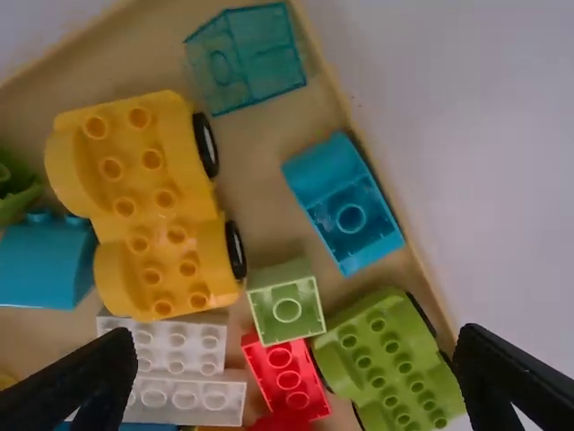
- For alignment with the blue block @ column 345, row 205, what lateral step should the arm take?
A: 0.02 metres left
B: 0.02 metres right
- B
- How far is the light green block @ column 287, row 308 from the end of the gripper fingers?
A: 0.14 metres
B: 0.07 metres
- B
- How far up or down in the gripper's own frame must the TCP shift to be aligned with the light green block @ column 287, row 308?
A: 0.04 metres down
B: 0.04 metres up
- A
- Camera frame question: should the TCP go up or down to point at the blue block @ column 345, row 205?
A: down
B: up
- B
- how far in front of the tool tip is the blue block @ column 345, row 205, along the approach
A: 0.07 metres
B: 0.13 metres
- A
